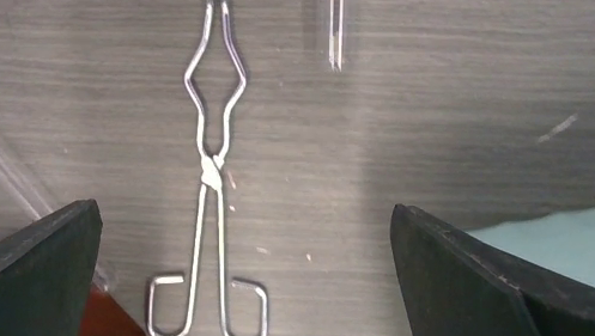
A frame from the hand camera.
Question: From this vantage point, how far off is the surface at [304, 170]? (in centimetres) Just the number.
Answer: 30.4

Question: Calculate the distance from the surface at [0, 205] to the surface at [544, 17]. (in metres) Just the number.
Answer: 0.332

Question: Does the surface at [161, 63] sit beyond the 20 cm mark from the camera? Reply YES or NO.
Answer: YES

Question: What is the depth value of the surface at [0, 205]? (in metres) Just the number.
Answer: 0.304

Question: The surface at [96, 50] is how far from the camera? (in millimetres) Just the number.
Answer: 280

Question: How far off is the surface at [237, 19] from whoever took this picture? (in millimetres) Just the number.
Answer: 278

